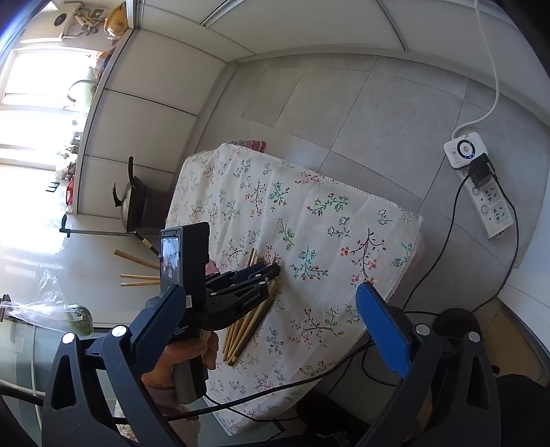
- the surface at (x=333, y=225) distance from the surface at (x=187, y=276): 0.164 metres
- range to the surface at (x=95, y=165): 0.899 metres
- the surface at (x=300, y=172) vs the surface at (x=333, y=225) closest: The surface at (x=333, y=225)
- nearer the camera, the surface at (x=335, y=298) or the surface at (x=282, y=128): The surface at (x=335, y=298)
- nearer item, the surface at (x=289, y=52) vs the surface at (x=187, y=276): The surface at (x=187, y=276)
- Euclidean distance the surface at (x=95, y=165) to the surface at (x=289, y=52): 1.217 metres
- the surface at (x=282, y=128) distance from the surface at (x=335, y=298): 0.656 metres
